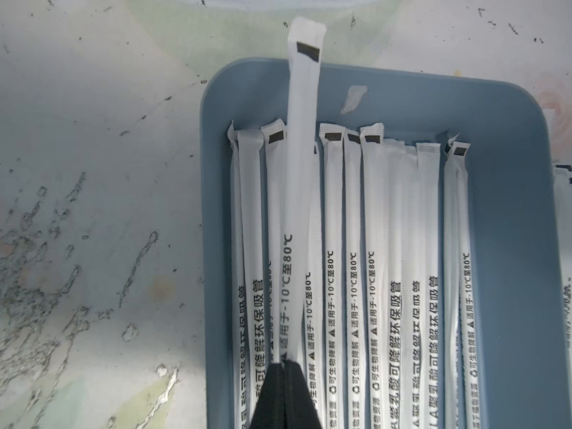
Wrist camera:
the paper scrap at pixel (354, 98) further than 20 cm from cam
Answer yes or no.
No.
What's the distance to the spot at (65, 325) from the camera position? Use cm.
About 11.8 cm.
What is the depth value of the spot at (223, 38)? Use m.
About 0.150 m.
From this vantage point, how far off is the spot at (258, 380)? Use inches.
About 4.8 in.
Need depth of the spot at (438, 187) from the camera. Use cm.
About 15.4 cm.
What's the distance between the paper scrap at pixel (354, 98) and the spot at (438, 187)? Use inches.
About 3.0 in.
